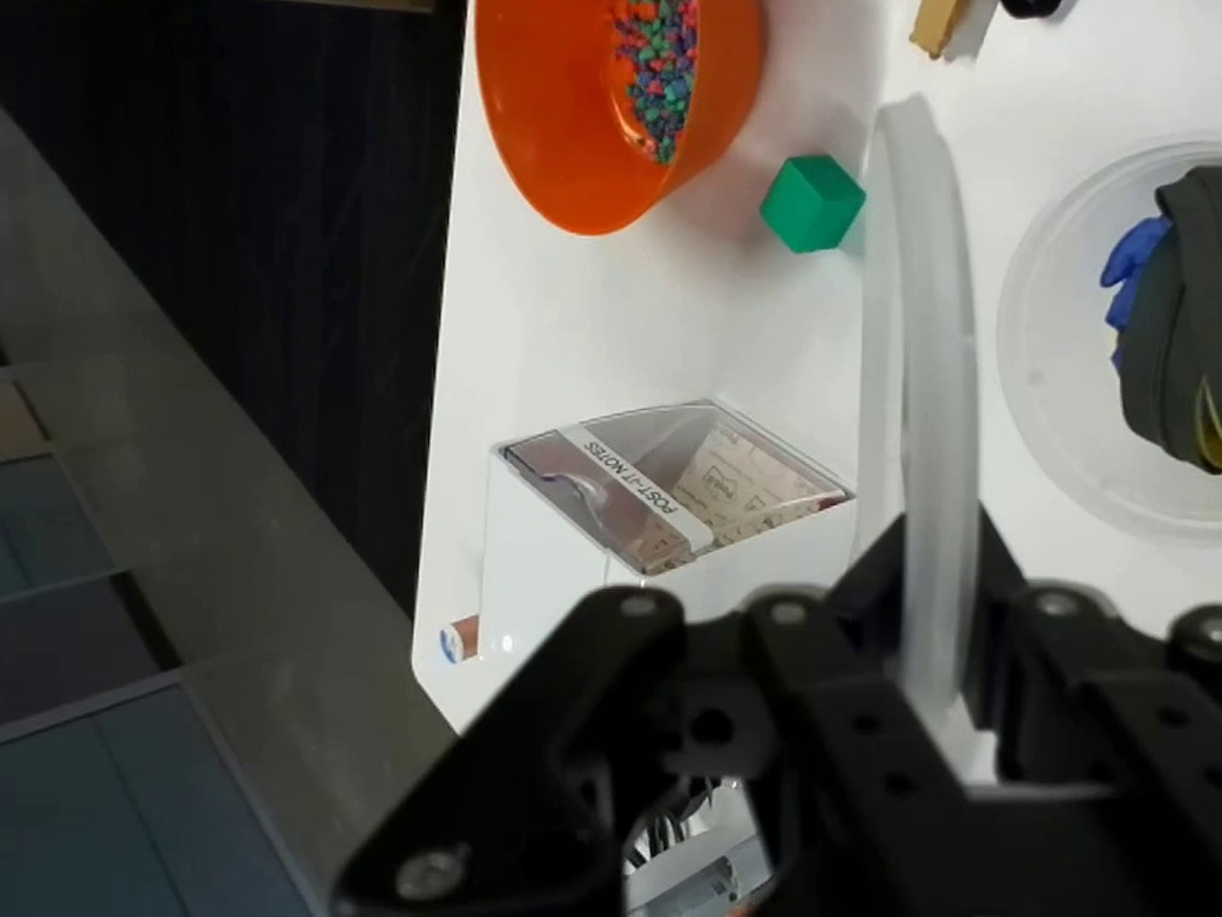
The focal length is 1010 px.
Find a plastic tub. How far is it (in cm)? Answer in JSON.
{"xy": [1130, 485], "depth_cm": 30.9}
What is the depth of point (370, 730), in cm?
304.5
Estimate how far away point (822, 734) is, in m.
0.097
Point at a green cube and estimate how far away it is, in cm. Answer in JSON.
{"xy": [812, 203], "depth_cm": 42.7}
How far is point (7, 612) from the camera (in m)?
4.049
